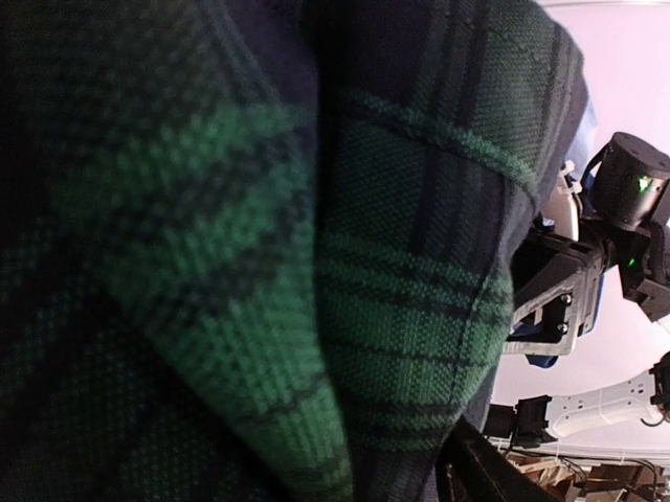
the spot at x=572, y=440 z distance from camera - 0.659 m
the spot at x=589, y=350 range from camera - 0.608 m
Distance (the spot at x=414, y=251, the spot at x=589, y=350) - 0.798 m
